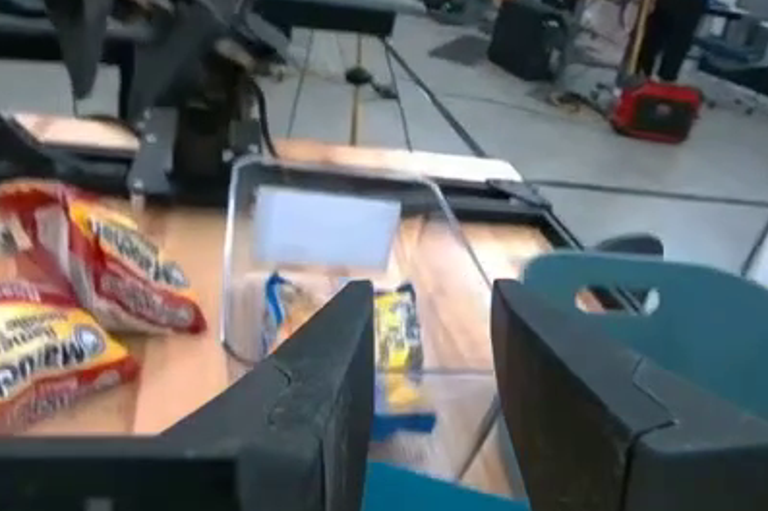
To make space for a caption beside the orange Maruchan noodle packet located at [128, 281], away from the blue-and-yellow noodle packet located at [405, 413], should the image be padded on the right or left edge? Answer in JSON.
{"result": "left"}
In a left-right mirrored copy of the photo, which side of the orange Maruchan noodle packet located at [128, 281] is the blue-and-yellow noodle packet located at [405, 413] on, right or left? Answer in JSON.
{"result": "left"}
